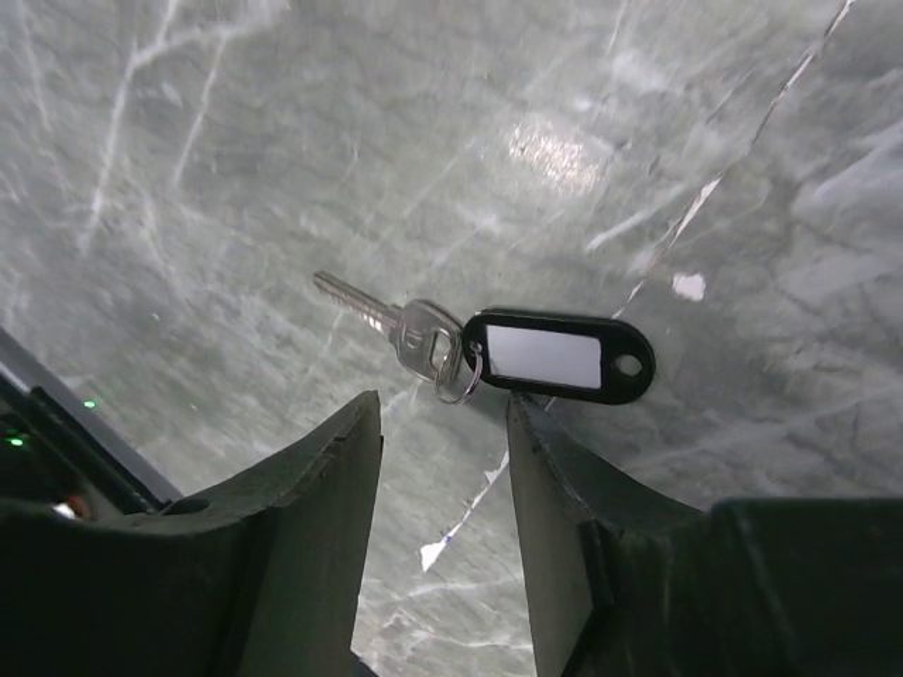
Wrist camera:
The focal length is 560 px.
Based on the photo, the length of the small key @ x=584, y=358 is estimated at 5.0 centimeters.
